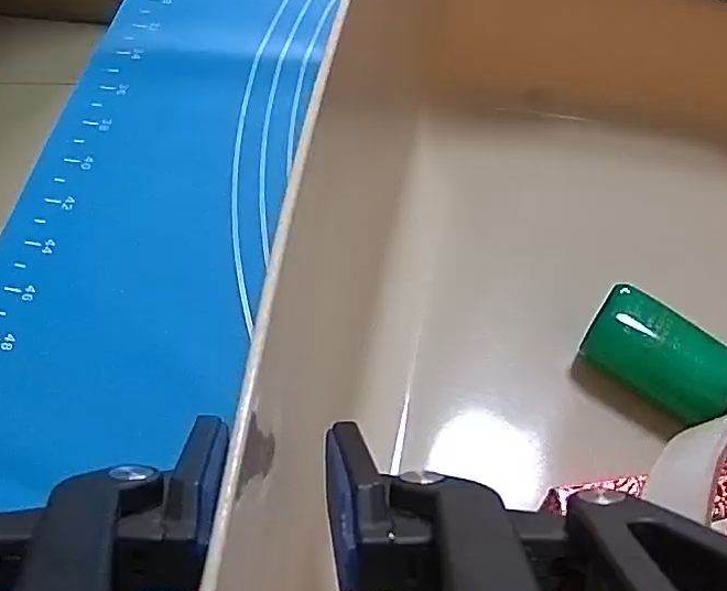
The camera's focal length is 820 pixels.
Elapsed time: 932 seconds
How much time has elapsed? The elapsed time is 932 seconds.
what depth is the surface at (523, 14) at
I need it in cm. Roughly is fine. About 28 centimeters.
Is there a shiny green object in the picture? Yes, there is a shiny green object.
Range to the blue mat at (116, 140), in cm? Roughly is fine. About 30 centimeters.
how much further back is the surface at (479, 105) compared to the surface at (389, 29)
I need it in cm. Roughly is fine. About 9 centimeters.
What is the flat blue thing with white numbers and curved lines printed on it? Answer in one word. Mat
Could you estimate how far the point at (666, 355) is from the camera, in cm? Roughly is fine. About 23 centimeters.
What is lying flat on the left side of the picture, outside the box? It is a blue mat with white markings.
